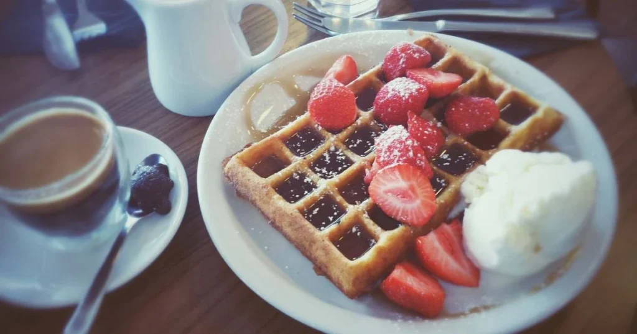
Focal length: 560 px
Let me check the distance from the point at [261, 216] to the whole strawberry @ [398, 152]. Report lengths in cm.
~9 centimeters.
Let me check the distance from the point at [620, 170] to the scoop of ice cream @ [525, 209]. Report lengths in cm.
~7 centimeters.
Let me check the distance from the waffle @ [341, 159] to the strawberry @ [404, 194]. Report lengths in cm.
~6 centimeters.
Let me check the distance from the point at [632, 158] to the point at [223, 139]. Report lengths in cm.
~23 centimeters.
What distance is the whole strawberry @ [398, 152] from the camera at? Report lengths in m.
~0.31 meters.
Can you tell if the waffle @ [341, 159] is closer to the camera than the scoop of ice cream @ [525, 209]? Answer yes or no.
No.
